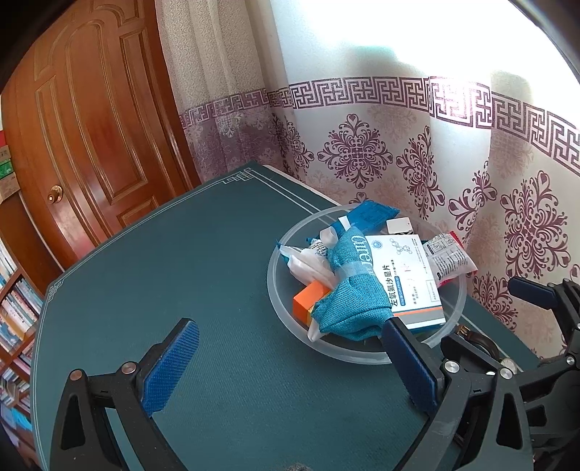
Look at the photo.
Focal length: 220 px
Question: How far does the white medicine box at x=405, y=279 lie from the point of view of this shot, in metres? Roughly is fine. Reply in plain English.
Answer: In camera coordinates, the white medicine box at x=405, y=279 has a depth of 0.18 m.

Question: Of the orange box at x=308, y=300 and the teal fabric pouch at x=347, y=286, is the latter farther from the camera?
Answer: No.

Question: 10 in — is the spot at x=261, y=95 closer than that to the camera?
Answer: No.

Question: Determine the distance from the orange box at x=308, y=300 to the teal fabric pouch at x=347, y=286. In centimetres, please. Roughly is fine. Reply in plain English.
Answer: The orange box at x=308, y=300 and the teal fabric pouch at x=347, y=286 sit about 5 cm from each other.

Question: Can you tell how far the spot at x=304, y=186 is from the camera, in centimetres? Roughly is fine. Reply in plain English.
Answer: Looking through the camera, the spot at x=304, y=186 is about 45 cm away.

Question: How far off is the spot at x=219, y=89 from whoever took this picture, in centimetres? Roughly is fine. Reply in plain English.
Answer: The distance between the lens and the spot at x=219, y=89 is 42 cm.

